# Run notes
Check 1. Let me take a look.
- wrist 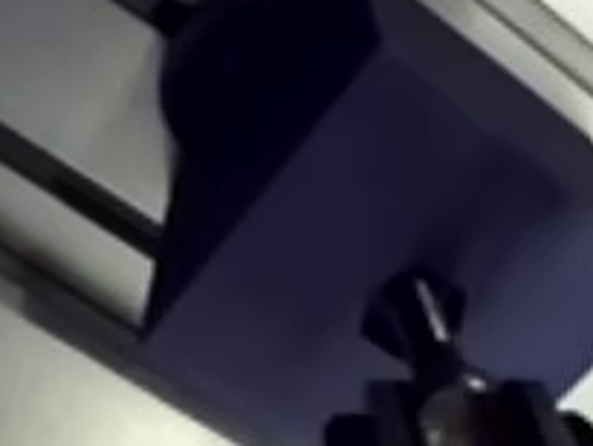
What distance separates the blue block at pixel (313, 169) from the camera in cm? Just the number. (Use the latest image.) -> 19.1
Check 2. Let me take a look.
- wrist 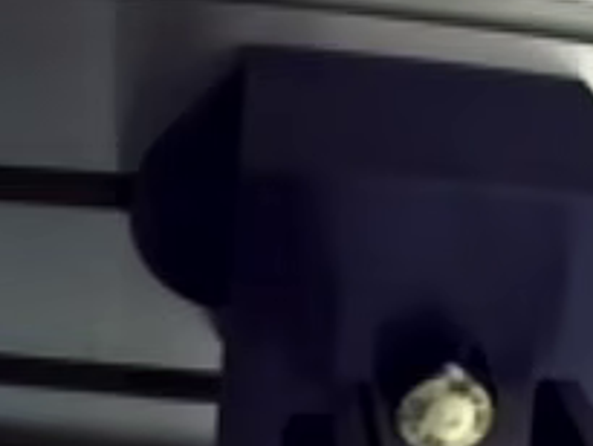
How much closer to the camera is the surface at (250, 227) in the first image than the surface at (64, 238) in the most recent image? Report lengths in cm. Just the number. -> 5.7
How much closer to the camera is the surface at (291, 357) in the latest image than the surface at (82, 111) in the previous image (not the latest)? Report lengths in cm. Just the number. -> 8.0
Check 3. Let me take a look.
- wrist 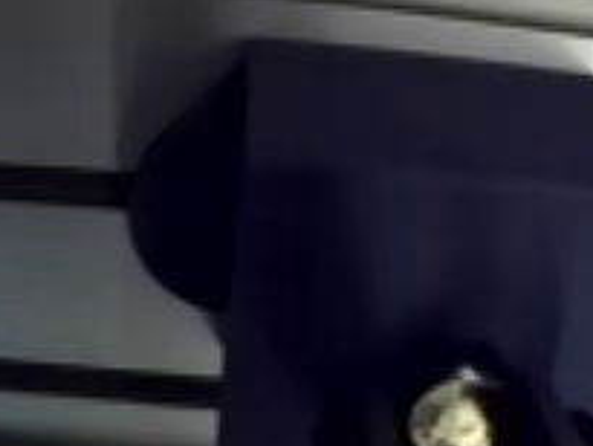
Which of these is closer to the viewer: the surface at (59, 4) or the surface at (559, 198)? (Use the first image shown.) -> surface at (559, 198)
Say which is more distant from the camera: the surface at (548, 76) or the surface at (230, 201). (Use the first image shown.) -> surface at (548, 76)
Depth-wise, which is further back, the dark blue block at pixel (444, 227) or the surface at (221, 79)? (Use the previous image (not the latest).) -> surface at (221, 79)
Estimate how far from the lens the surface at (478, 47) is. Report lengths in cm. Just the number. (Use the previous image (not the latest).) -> 23.5
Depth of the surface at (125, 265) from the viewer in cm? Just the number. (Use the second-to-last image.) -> 25.4
